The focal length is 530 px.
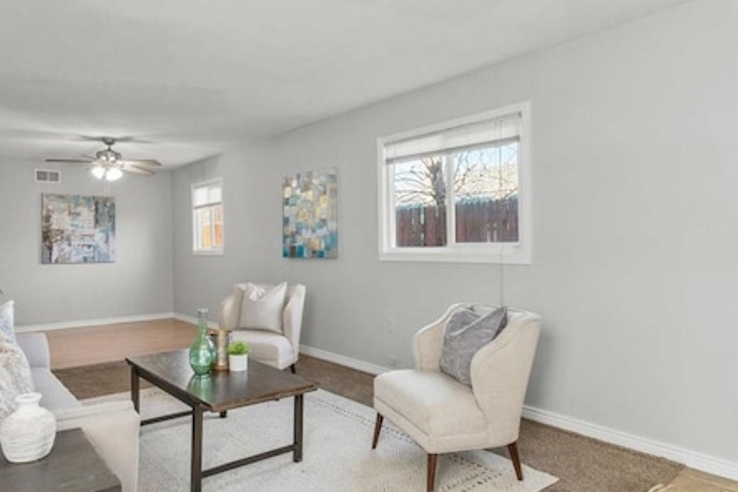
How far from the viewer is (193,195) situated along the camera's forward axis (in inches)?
306

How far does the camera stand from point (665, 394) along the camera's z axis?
3108mm

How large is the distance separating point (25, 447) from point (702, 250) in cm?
321

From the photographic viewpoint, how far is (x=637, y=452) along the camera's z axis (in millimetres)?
3154

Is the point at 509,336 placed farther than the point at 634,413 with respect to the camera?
No

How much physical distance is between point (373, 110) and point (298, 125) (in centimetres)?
108

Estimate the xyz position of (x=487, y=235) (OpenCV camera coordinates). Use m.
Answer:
(0.86, -0.08, 3.98)

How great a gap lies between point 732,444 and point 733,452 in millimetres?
41

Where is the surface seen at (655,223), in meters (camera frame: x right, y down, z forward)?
(1.60, -0.12, 3.15)

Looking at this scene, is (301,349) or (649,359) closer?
(649,359)

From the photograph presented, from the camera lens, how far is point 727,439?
2.91 m

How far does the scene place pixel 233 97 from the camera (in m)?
4.49

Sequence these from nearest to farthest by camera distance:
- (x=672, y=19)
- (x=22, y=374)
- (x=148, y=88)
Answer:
1. (x=22, y=374)
2. (x=672, y=19)
3. (x=148, y=88)

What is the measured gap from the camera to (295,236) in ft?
18.6

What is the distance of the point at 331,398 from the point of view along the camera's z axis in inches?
159

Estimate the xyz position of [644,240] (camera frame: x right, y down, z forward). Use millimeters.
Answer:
(1560, -31, 3196)

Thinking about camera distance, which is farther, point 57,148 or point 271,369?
point 57,148

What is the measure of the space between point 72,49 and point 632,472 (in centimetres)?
416

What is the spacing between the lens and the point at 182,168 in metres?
8.02

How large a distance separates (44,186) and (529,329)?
7134mm

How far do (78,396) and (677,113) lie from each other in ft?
14.7

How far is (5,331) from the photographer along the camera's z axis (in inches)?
107

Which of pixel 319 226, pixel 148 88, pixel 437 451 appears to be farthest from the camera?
pixel 319 226
